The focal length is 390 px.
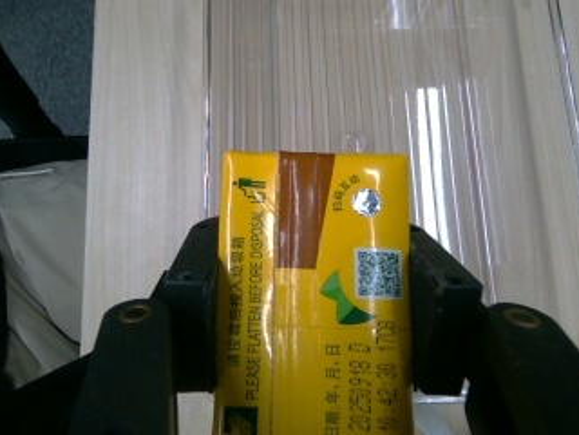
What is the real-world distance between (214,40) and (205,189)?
101 mm

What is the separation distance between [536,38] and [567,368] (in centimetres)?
27.7

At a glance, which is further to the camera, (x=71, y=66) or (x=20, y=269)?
(x=71, y=66)

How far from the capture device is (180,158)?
0.238 meters

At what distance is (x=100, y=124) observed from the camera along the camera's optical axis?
0.789ft

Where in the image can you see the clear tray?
(446,109)

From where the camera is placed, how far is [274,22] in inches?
10.23

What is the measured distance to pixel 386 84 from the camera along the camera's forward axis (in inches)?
10.00

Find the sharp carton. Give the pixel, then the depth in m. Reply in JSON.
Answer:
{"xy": [308, 299], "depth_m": 0.077}

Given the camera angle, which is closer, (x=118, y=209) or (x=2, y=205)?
(x=118, y=209)

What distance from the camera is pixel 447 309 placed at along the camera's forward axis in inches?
2.76

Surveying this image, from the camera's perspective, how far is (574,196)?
0.244 meters

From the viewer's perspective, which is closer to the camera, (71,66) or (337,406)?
(337,406)

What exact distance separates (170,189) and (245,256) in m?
0.169

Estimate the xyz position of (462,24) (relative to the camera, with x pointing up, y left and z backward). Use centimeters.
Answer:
(12.7, -11.3, -26.4)

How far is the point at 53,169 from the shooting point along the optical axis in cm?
34.3

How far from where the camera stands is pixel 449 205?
0.787ft

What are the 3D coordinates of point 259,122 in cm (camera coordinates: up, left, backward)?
(6.0, 1.9, -24.6)

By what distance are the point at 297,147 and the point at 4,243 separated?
25.7 centimetres
